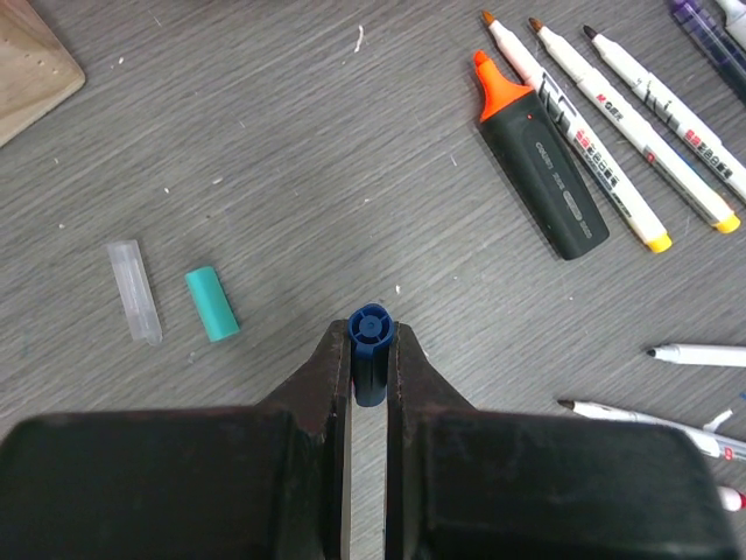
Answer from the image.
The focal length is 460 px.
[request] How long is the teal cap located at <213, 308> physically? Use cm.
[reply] around 3.0 centimetres
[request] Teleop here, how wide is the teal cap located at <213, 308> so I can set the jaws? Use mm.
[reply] 12 millimetres, roughly.
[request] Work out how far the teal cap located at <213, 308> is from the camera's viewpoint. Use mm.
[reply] Approximately 187 millimetres.
